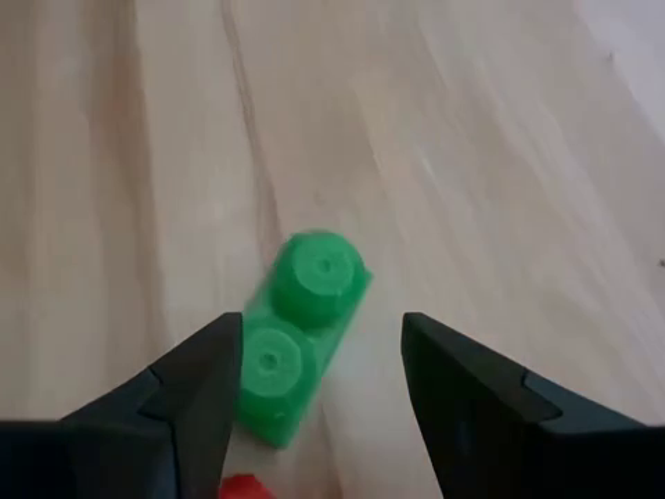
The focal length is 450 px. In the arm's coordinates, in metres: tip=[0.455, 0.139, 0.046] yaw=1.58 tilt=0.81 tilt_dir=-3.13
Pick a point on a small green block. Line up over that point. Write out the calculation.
Small green block: at (306, 300)
Where the gripper would land: (317, 349)
Error right in the image ~ -0.003 m
Error up in the image ~ 0.013 m
Image right, in the arm's axes = (cos(yaw), sin(yaw)) = (cos(1.58), sin(1.58)) = (-0.009, 1.000)
Image up, in the arm's axes = (-sin(yaw), cos(yaw)) = (-1.000, -0.009)
Move = error right * image right + error up * image up = -0.003 * (-0.009, 1.000) + 0.013 * (-1.000, -0.009) = (-0.013, -0.003) m
New position = tip + move = (0.455, 0.139) + (-0.013, -0.003) = (0.442, 0.136) m
Length of the move = sqrt((-0.013)**2 + (-0.003)**2) = 0.013 m
Already lined up (within 0.02 m)? 0.013 < 0.02, so yes
